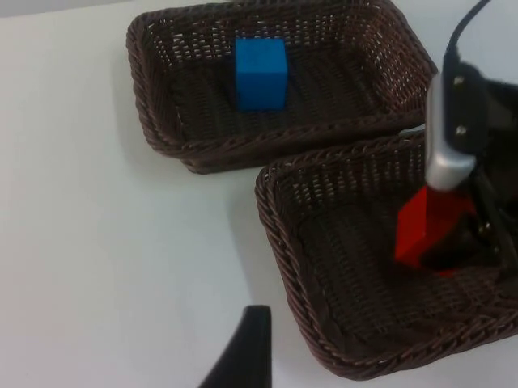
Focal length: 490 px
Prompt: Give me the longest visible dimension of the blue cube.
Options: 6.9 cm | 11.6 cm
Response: 6.9 cm

